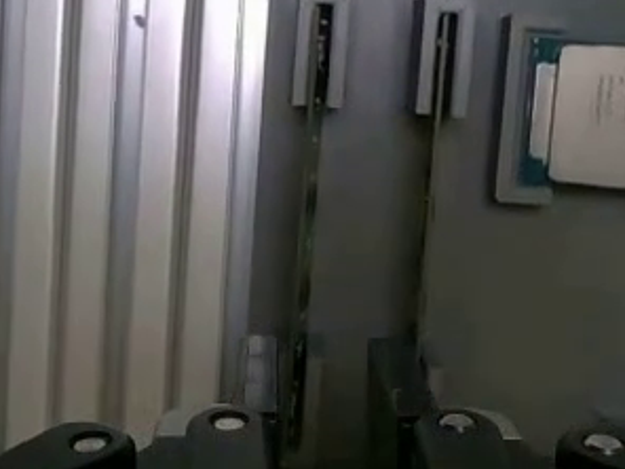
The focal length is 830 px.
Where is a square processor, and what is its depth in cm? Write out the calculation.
Pixel: (611, 108)
Opposite edges: (607, 186), (617, 47)
Size in the image = √((617 − 607)² + (186 − 47)²) = 139 px
Real size ≈ 4.2 cm
Distance = focal length × real size ÷ size in the image = 830 × 4.2 ÷ 139 = 25.1 cm
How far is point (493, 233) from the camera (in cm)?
26.6
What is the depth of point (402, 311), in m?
0.267
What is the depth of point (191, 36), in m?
0.274
